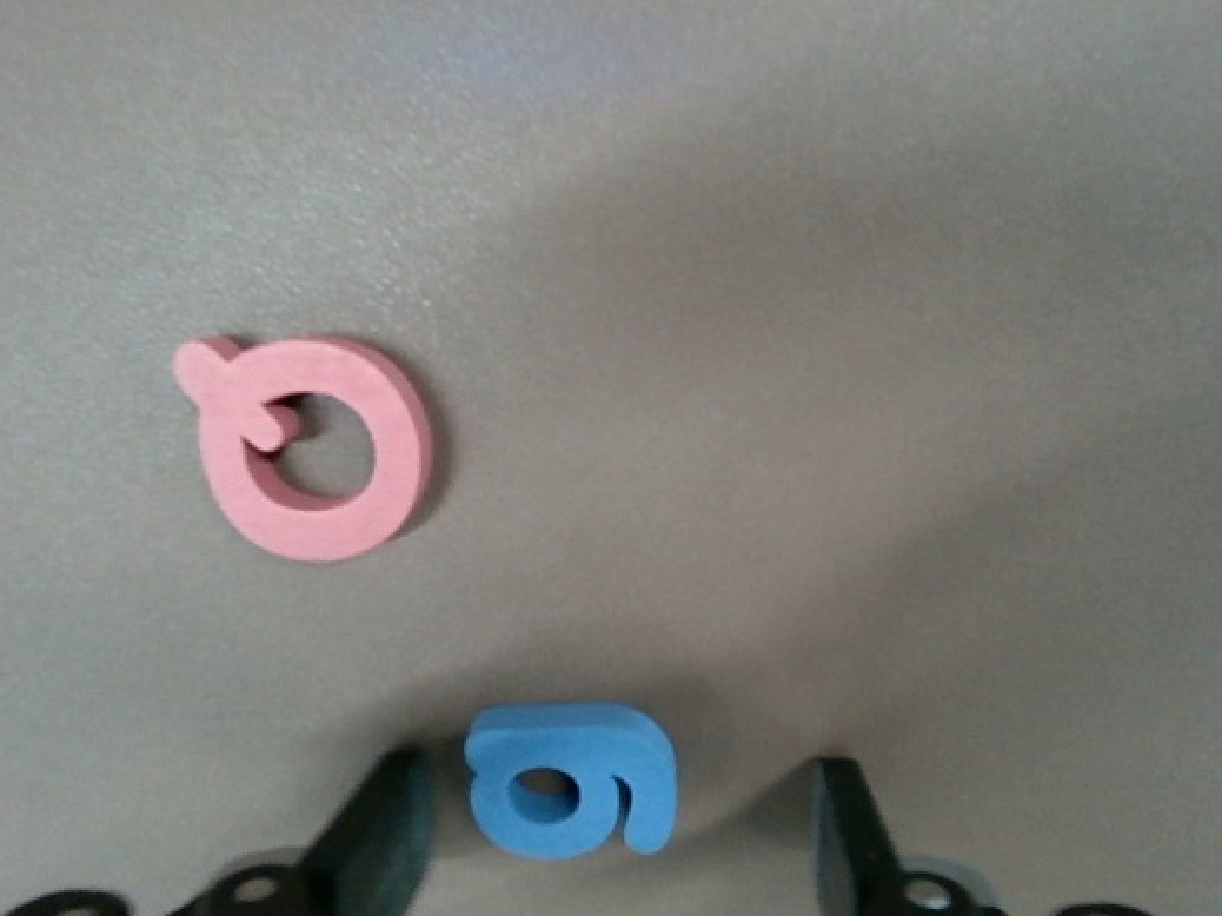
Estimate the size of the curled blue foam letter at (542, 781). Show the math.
True size ≈ 3.2 cm
Edges: (471, 786), (674, 774)
Size in the image = √((674 - 471)² + (786 - 774)²) = 203 px
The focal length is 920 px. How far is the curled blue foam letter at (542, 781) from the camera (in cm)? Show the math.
Depth = focal length × true size / size in the image = 920 × 3.2 / 203 = 14.5 cm
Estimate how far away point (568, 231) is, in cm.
13.0
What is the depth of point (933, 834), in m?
0.153
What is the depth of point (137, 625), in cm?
14.4
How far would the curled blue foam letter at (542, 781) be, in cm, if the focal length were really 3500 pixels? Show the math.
Depth = focal length × true size / size in the image = 3500 × 3.2 / 203 = 55.2 cm
